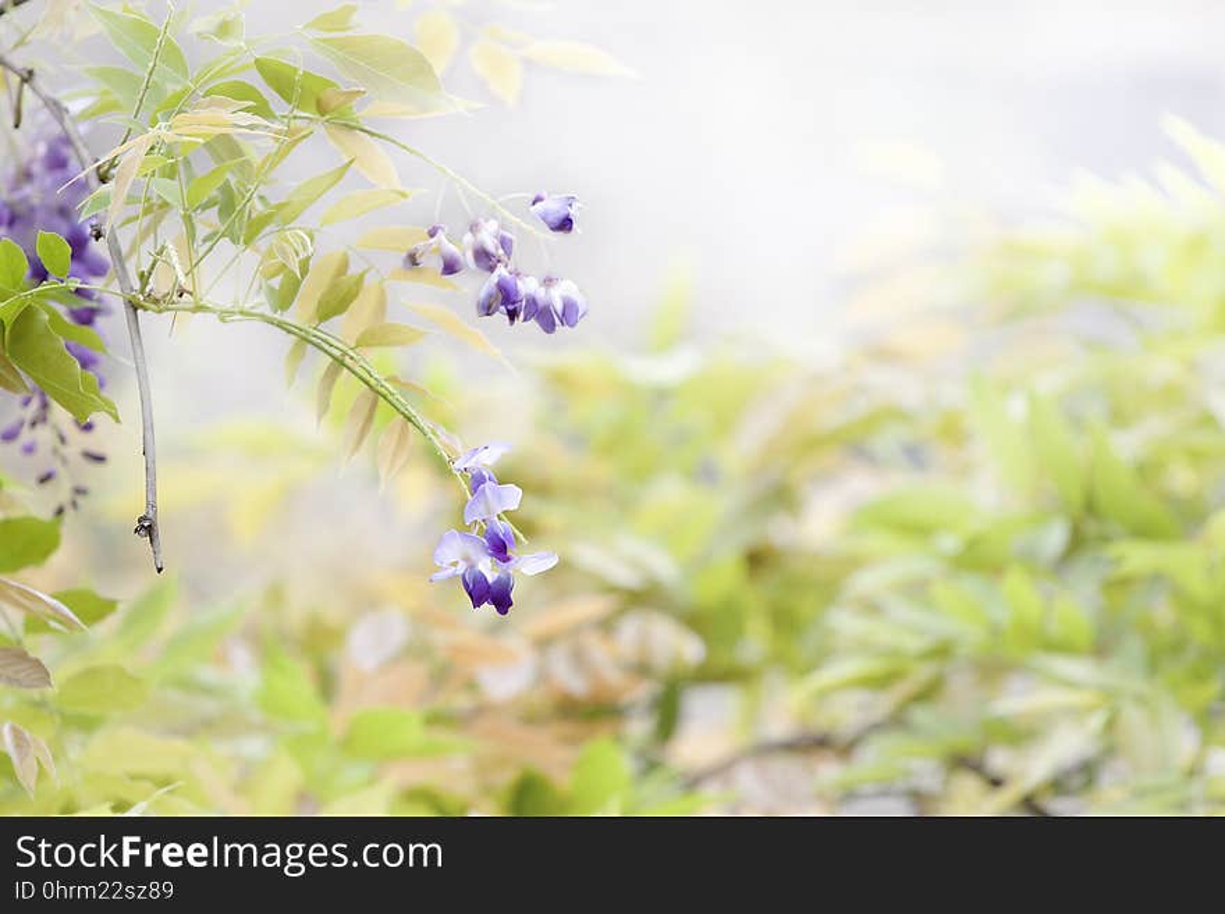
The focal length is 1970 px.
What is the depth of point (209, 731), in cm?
92.8
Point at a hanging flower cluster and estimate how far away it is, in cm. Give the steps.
Pixel: (504, 274)
Edges: (429, 237), (586, 302)
Size in the image = √((586 - 429)² + (302 - 237)²) = 170 px
Real size ≈ 5.5 cm
Distance = focal length · real size / size in the image = 1970 · 5.5 / 170 = 63.7 cm
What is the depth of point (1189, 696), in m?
0.963
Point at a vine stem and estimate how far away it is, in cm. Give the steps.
Pixel: (330, 352)
Edges: (130, 299), (467, 480)
Size in the image = √((467 - 130)² + (480 - 299)²) = 383 px
Real size ≈ 12.4 cm
Distance = focal length · real size / size in the image = 1970 · 12.4 / 383 = 63.8 cm
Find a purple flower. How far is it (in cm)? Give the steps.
Pixel: (496, 539)
Edges: (482, 445), (500, 614)
Size in the image = √((500 - 482)² + (614 - 445)²) = 170 px
Real size ≈ 5.1 cm
Distance = focal length · real size / size in the image = 1970 · 5.1 / 170 = 59.1 cm
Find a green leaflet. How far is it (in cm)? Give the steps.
Pixel: (386, 68)
Edges: (312, 38), (451, 106)
Size in the image = √((451 - 312)² + (106 - 38)²) = 155 px
Real size ≈ 5.1 cm
Distance = focal length · real size / size in the image = 1970 · 5.1 / 155 = 64.8 cm
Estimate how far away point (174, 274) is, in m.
0.649
